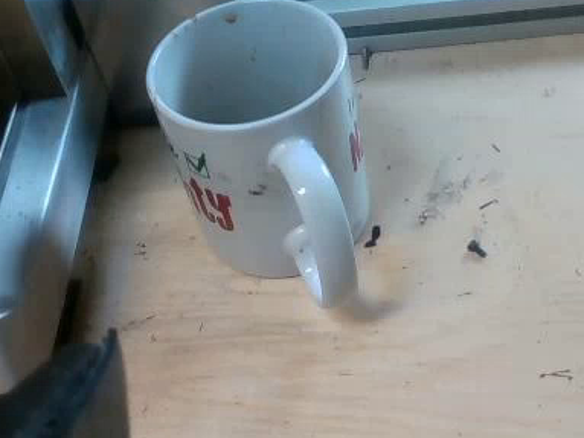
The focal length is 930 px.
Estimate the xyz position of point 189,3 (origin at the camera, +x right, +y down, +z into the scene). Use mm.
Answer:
(-49, -104, 452)

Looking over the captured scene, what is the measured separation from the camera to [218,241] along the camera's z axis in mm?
422

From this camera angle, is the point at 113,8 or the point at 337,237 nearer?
the point at 337,237

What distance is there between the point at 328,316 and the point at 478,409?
3.08 inches

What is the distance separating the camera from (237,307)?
421 millimetres

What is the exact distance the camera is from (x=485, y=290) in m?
0.403

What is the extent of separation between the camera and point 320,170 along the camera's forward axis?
1.168 ft

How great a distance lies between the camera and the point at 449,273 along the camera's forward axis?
41.2 centimetres

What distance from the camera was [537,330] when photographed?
0.385m

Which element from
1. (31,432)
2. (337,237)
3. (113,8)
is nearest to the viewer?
(31,432)

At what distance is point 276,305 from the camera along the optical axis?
0.417 metres

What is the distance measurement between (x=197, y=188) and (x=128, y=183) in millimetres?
98

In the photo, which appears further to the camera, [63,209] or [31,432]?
[63,209]

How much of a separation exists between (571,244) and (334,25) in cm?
14.4

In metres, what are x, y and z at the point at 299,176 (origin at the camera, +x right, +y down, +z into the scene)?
(0.003, -0.016, 0.355)

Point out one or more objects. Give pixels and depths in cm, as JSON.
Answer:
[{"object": "upright mug", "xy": [253, 150], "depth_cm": 36.5}]

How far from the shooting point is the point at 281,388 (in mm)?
389

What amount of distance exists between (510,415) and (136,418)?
15.1 centimetres
